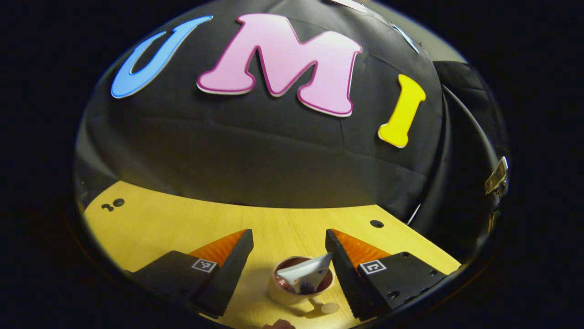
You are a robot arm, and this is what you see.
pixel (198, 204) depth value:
34cm
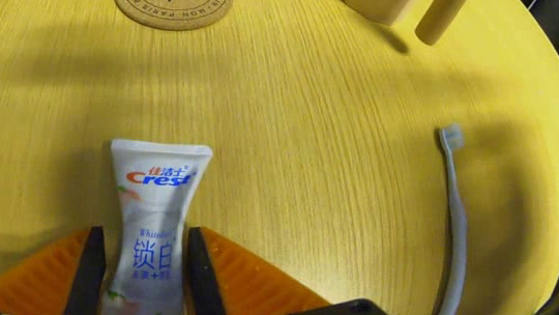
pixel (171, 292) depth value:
12cm
